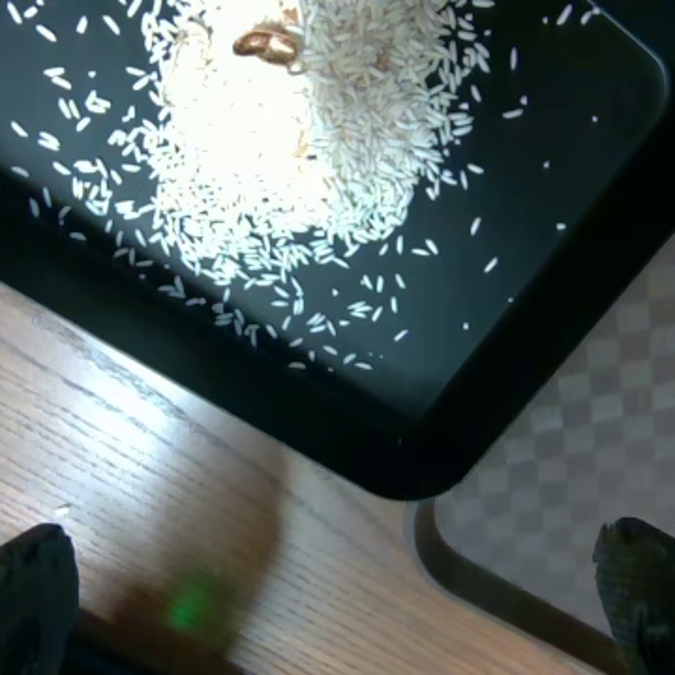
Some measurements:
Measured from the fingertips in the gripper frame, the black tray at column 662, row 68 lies 4.4 inches to the right, 2.5 inches up and 6.0 inches forward.
